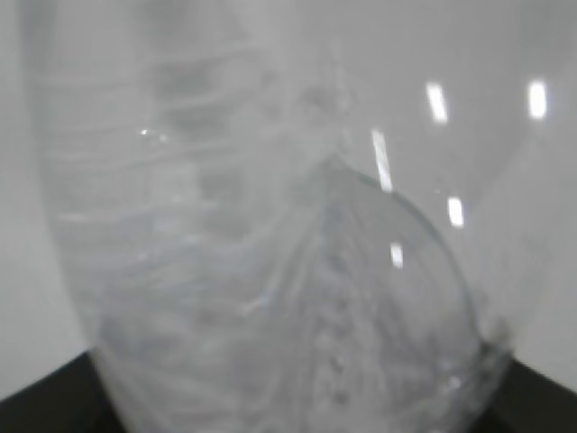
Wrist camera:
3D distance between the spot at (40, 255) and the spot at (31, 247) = 1.1 centimeters
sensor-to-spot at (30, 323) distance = 35.8 centimeters
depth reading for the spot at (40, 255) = 37.0 centimeters
